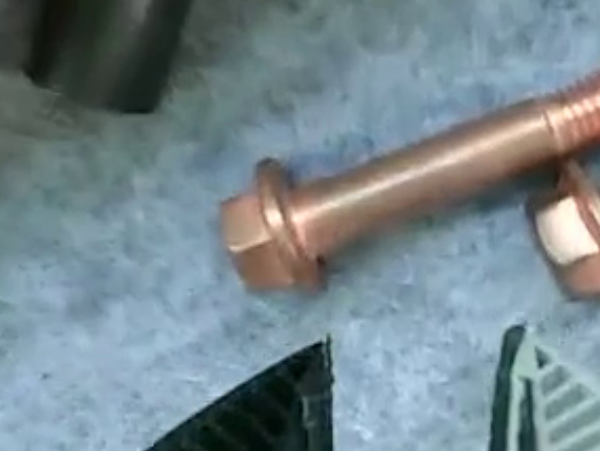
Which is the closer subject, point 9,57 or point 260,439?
point 260,439

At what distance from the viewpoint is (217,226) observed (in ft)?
0.453

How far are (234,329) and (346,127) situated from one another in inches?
1.37

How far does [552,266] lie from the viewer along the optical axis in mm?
133

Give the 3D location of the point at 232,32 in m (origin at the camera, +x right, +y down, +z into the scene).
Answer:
(-0.009, -0.026, 0.130)

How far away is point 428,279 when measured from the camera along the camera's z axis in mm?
136

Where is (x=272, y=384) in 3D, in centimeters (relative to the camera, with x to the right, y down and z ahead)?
(-0.3, 2.0, 11.7)

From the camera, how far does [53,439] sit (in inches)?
5.94

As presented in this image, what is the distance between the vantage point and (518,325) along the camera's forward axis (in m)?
0.136

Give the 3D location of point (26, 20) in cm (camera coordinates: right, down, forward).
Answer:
(-3.7, -2.8, 13.3)

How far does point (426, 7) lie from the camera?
0.126 m

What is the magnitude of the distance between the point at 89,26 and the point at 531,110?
5.6cm

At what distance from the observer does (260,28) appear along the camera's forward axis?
129 millimetres

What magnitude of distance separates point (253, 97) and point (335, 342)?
38 mm

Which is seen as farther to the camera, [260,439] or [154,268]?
[154,268]

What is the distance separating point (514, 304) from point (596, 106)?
0.108ft

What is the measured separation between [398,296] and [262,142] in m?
0.030

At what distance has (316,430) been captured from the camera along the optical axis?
116 millimetres

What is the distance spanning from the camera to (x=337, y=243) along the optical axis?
12.5 cm
